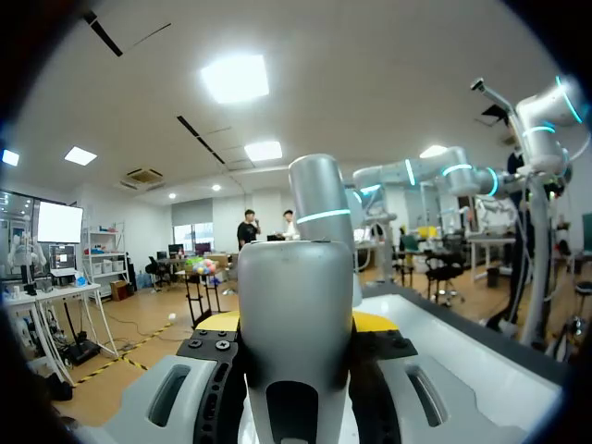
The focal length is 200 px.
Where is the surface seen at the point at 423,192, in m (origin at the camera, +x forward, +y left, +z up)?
(4.202, -3.097, 0.905)

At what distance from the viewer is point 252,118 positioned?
88.89 inches

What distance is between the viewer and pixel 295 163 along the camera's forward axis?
0.345 meters

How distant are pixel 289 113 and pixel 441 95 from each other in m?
2.104

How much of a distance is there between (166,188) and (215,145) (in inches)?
84.70

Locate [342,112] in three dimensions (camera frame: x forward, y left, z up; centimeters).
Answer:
(228.4, -57.3, 158.0)

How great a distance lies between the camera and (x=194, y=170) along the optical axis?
3519 mm

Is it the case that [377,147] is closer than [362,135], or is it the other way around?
[362,135]

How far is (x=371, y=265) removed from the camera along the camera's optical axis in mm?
4747

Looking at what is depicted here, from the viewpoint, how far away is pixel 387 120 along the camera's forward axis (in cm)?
243.2

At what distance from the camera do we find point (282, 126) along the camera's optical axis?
100.40 inches

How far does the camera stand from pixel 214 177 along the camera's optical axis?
3897mm

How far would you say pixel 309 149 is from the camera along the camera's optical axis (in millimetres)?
3409

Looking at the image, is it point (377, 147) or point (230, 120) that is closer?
point (230, 120)

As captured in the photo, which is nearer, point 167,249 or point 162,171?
point 162,171

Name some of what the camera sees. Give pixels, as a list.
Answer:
- probe (297, 304)

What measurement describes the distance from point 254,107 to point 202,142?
111.0 cm

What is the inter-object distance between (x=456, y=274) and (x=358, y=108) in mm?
2516
